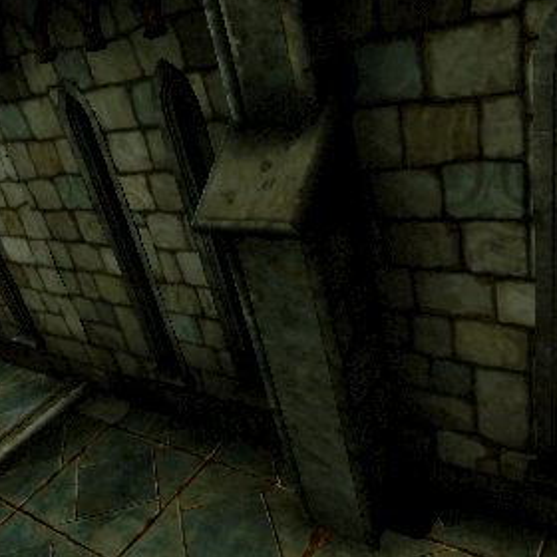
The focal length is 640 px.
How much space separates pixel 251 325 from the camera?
12.2ft

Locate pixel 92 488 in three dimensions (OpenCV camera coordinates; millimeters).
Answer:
(-1649, 1861, 5298)

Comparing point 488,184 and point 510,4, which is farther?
point 488,184

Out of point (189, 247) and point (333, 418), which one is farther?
point (189, 247)

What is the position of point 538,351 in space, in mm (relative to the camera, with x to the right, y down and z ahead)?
(1336, 403, 3485)

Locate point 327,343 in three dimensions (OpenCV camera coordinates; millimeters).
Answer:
(245, 361, 3433)

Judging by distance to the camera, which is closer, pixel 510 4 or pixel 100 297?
pixel 510 4

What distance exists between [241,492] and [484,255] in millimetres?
2712

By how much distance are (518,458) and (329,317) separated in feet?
5.18

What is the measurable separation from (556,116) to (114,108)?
270cm

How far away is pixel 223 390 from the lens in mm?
5294

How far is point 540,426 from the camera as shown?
3.71m

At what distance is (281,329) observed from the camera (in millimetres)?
3629

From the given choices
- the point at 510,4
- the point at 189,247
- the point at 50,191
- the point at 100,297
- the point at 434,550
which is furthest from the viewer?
the point at 100,297

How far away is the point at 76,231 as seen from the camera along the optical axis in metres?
5.30

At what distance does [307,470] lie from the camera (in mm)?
4189

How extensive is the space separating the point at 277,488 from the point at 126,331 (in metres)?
1.98

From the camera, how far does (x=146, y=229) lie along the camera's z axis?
189 inches

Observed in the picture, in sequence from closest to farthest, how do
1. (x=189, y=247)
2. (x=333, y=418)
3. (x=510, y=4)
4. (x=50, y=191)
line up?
(x=510, y=4)
(x=333, y=418)
(x=189, y=247)
(x=50, y=191)

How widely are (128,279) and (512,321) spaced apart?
119 inches

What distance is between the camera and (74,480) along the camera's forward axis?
544cm

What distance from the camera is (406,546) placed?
420cm

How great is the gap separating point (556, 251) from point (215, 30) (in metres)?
1.93
